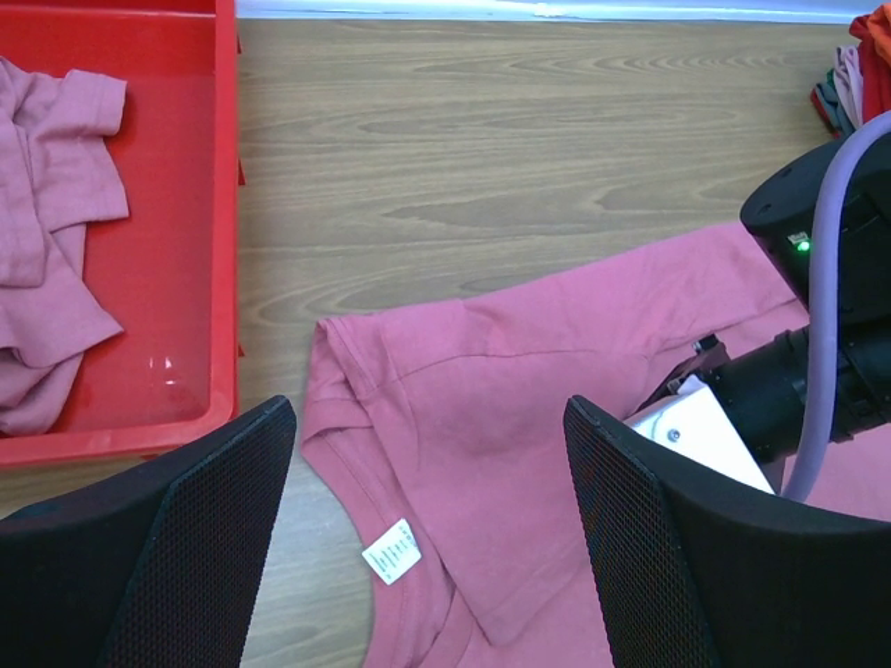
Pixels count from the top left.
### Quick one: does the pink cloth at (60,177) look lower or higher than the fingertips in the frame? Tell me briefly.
In the frame, the pink cloth at (60,177) appears higher than the fingertips.

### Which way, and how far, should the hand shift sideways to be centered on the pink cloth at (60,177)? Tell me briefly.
Should be 27.4 centimeters left.

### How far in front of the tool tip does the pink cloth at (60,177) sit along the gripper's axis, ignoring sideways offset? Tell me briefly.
Still 25.9 centimeters.

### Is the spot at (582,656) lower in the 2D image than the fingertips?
Yes.

